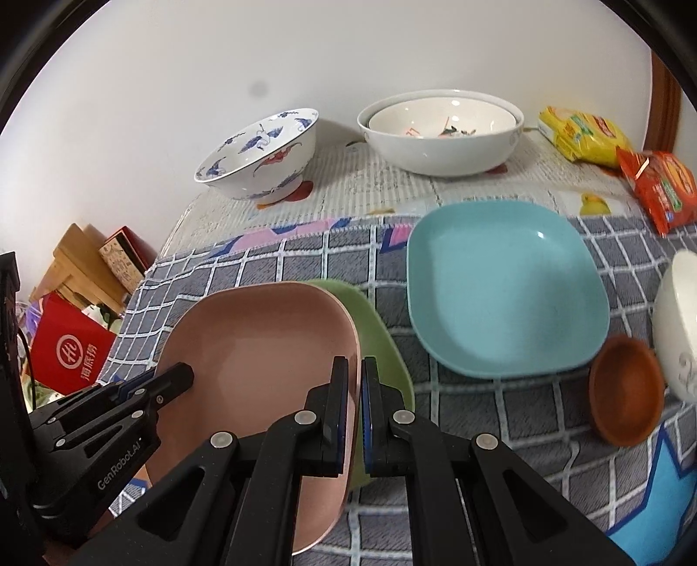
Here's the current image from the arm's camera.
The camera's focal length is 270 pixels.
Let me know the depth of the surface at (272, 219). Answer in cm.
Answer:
30 cm.
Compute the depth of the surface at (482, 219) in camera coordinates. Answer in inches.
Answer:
8 in.
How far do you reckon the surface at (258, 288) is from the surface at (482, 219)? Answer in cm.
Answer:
18 cm.
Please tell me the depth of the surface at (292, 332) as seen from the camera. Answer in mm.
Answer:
147 mm.
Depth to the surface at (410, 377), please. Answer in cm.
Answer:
15 cm.
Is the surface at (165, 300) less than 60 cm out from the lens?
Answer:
Yes.
